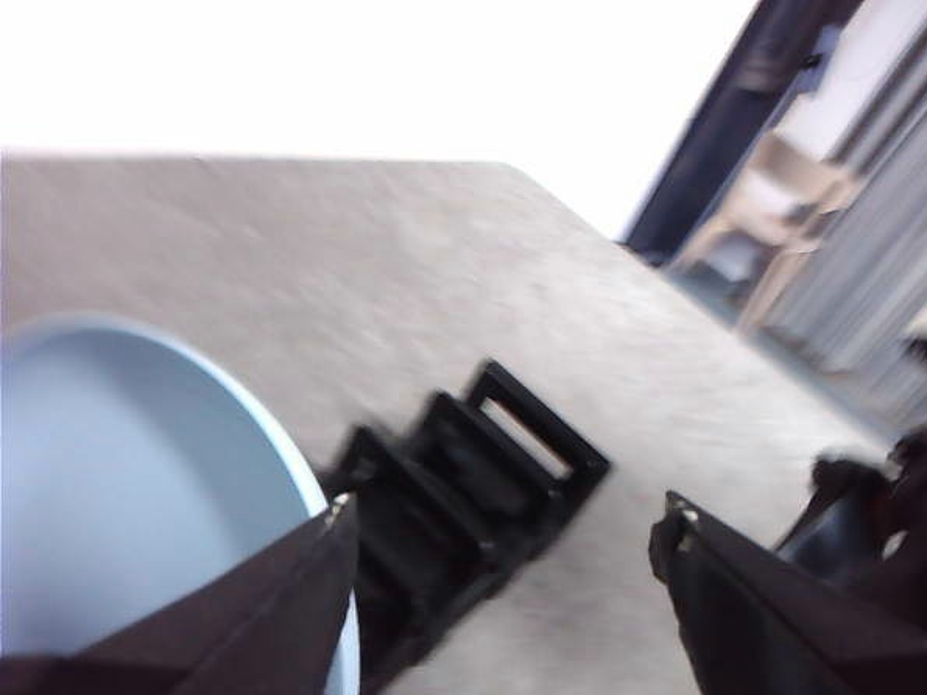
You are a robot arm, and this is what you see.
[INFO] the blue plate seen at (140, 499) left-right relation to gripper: Left
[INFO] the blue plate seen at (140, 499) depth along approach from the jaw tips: 11.1 cm
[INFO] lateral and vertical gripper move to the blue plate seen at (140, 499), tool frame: Left 13.4 cm, down 6.1 cm
